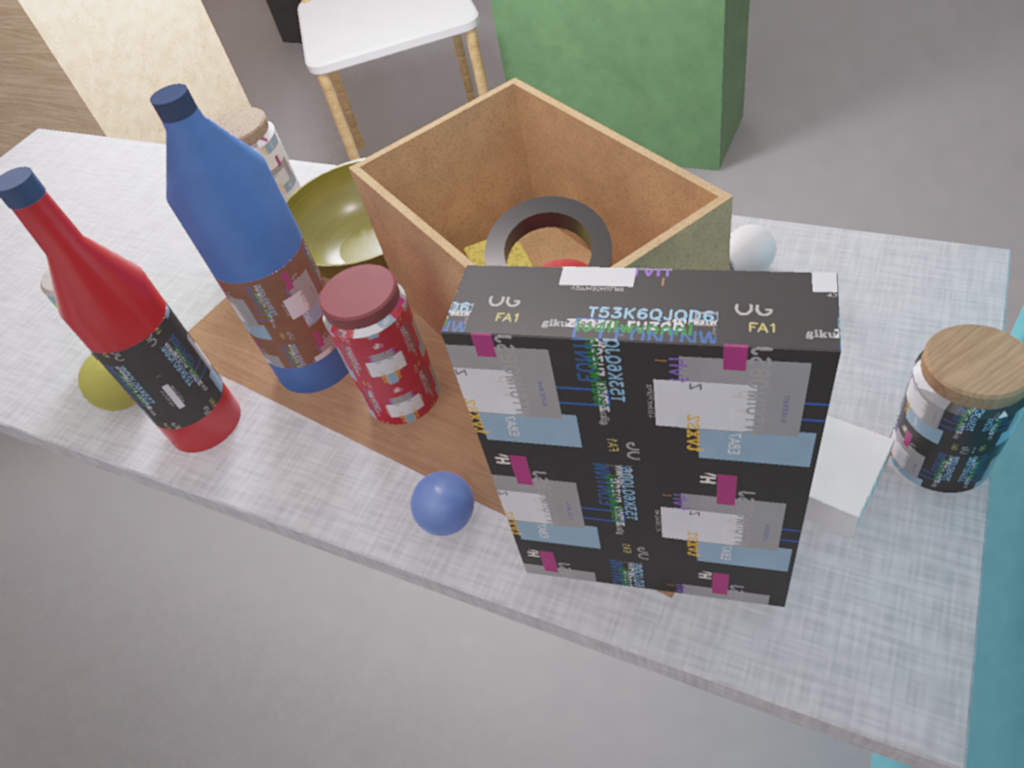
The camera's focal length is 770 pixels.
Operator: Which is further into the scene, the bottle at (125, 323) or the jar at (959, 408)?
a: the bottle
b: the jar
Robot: a: the bottle
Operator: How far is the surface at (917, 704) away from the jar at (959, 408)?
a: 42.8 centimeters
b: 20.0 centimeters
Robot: b: 20.0 centimeters
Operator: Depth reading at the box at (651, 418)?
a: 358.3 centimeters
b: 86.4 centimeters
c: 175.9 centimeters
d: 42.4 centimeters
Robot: d: 42.4 centimeters
